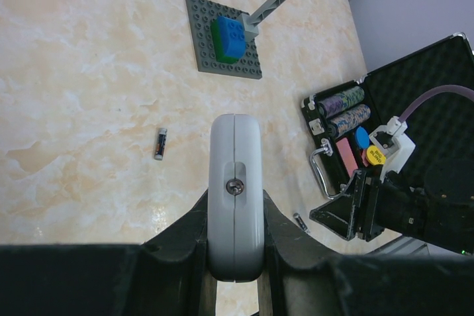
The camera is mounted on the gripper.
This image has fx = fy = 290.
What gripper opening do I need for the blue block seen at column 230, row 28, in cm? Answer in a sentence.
The real-world width of the blue block seen at column 230, row 28 is close to 3.6 centimeters.
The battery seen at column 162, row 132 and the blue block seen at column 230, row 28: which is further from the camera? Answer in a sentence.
Of the two, the battery seen at column 162, row 132 and the blue block seen at column 230, row 28, the farther is the blue block.
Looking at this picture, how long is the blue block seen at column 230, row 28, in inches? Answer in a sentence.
A ruler laid along the blue block seen at column 230, row 28 would read about 2.4 inches.
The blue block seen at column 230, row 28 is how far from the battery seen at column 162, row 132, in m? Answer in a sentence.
A straight line from the battery seen at column 162, row 132 to the blue block seen at column 230, row 28 would be 0.194 meters long.
